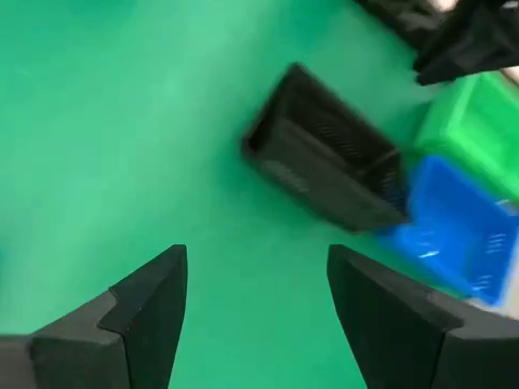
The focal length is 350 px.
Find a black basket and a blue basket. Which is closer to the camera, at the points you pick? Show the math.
Black basket: at (310, 166), depth ≈ 31.3 cm
Blue basket: at (458, 237), depth ≈ 45.0 cm
Comparison: 31.3 < 45.0
Closer: black basket
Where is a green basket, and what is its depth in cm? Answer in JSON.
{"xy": [488, 129], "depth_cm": 47.1}
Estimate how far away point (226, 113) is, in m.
0.38
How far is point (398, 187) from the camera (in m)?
0.35
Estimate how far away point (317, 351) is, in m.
0.38
